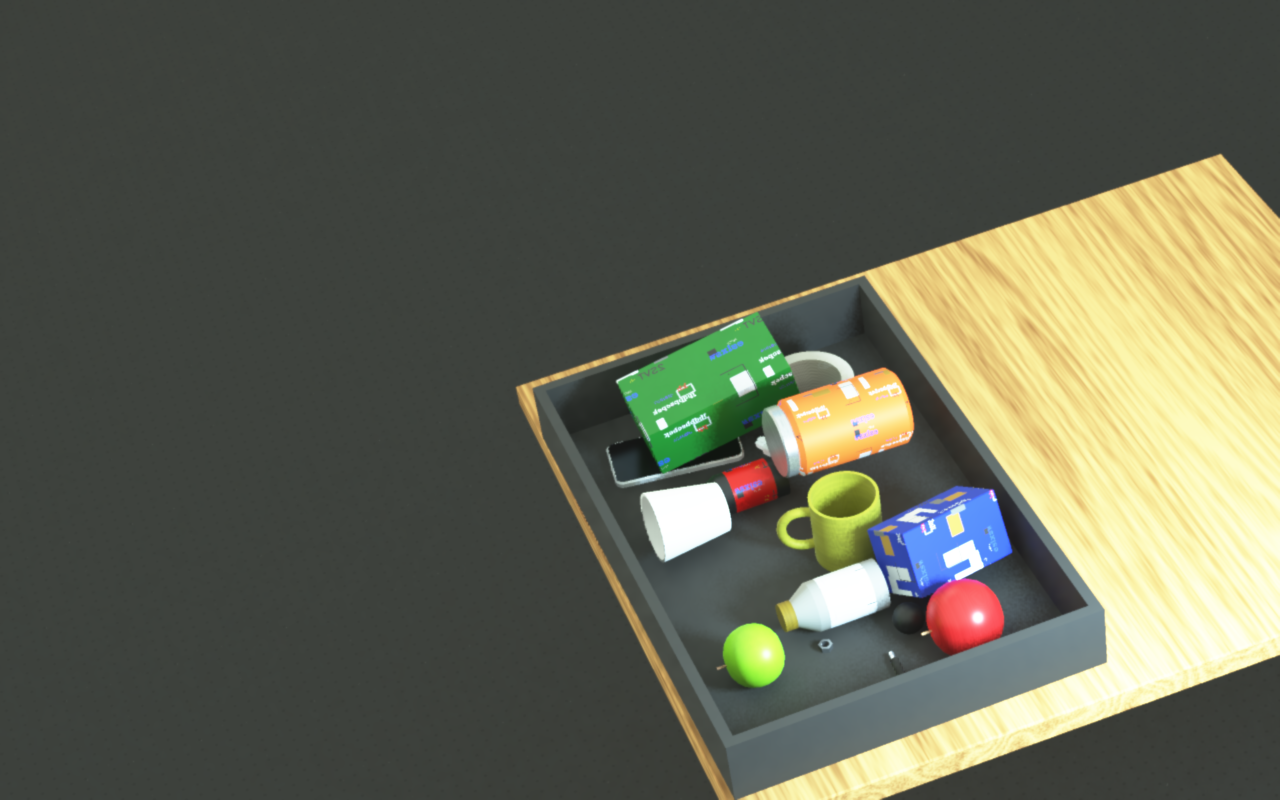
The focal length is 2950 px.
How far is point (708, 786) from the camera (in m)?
3.87
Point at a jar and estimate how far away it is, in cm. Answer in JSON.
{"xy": [838, 423], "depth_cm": 308.6}
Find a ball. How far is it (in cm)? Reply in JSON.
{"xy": [908, 618], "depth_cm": 297.9}
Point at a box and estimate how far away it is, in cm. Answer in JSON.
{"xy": [708, 392], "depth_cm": 317.6}
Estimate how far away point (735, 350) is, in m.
3.20
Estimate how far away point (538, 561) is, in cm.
424.3
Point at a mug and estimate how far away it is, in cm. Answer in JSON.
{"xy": [838, 519], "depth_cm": 302.9}
